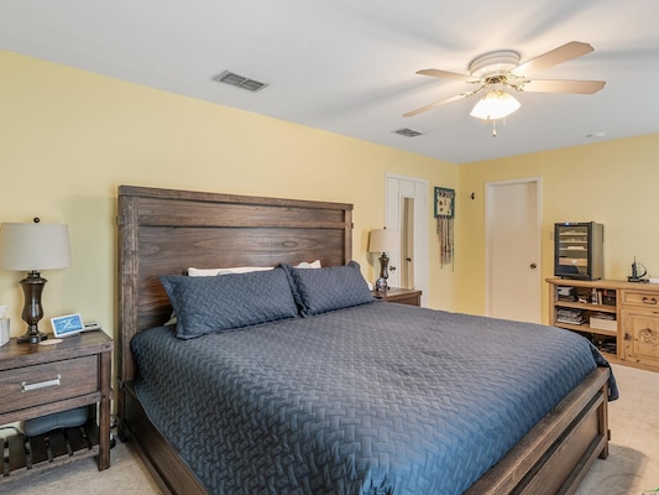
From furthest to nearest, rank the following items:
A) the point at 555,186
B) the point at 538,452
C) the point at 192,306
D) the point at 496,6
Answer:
1. the point at 555,186
2. the point at 192,306
3. the point at 496,6
4. the point at 538,452

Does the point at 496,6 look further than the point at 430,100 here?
No

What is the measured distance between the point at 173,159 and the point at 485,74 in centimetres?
224

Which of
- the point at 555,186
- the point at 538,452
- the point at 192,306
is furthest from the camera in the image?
the point at 555,186

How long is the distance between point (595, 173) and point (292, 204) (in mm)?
3627

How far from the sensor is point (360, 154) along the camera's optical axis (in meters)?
4.27

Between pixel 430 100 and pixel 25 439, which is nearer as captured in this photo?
pixel 25 439

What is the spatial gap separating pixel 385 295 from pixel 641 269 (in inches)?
114

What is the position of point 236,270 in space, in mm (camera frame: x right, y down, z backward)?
(-731, 180, -2935)

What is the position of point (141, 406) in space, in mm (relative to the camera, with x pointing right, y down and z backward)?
(-1097, 925, -2165)

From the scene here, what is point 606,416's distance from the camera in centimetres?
233

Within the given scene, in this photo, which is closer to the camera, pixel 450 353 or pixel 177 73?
pixel 450 353

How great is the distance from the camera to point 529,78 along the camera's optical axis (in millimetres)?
2660

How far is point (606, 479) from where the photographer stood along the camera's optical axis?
6.99 ft

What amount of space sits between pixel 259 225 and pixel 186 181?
2.22 ft

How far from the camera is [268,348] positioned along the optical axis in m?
1.95

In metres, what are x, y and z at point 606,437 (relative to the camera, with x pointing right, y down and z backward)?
(1.64, 1.13, -2.32)

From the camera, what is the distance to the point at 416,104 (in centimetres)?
313

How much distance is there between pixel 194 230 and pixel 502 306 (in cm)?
436

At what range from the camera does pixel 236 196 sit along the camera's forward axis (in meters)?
3.02

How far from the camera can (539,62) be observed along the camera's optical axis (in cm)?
194

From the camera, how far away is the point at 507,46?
7.15 ft

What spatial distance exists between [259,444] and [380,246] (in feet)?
9.75
